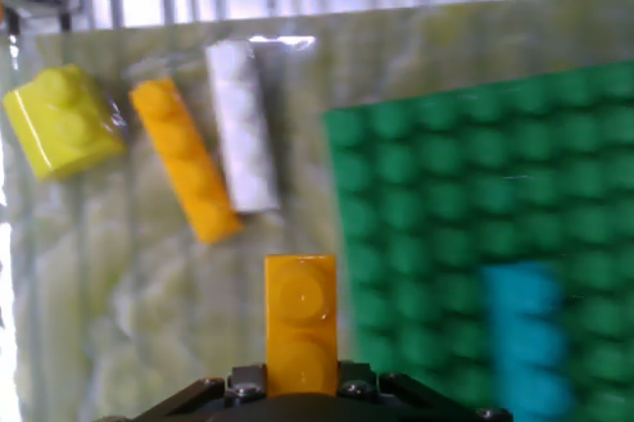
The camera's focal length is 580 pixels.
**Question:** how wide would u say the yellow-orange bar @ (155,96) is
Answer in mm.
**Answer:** Approximately 33 mm.

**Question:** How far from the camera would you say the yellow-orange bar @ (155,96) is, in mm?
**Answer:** Roughly 408 mm from the viewpoint.

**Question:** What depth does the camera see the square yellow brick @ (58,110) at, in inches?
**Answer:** Its depth is about 15.8 in.

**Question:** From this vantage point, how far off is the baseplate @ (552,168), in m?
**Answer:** 0.394 m, roughly.

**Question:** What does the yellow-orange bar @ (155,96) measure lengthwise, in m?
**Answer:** Looks like 0.123 m.

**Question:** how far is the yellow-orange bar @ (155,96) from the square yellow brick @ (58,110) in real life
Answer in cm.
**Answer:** Close to 6.7 cm.

